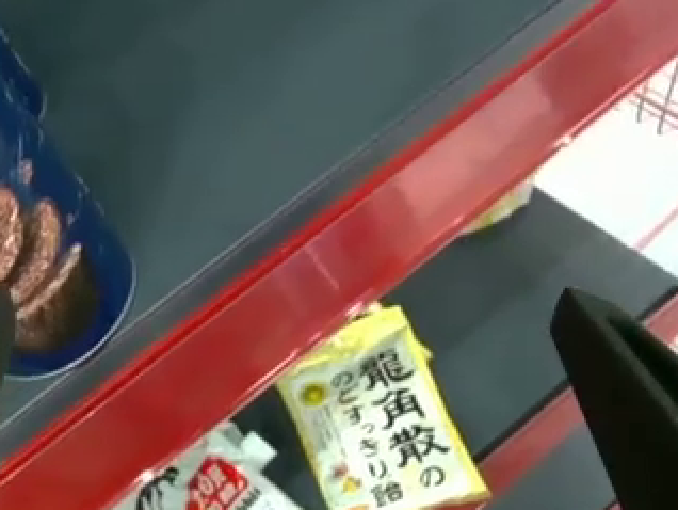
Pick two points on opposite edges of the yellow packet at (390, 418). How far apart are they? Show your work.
Real span ≈ 12.7 cm
Endpoints: (305, 452), (442, 398)
Span in pixels = sqrt((442 - 305)^2 + (452 - 398)^2) = 147 px
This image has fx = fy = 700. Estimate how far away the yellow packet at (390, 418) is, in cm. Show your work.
Depth = focal length * real span / span in pixels = 700 * 12.7 / 147 = 60.5 cm
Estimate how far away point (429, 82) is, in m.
0.244
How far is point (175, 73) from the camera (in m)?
0.297
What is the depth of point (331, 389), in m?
0.641
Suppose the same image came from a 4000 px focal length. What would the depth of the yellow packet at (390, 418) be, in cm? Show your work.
Depth = focal length * real span / span in pixels = 4000 * 12.7 / 147 = 345.6 cm
